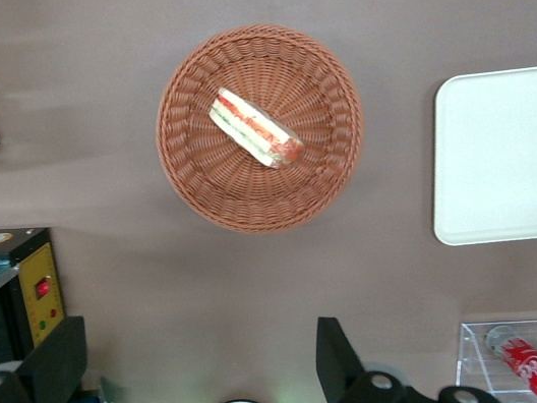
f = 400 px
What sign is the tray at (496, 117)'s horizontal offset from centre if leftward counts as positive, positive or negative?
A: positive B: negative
B
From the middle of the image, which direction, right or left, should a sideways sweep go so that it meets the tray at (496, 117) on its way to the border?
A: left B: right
B
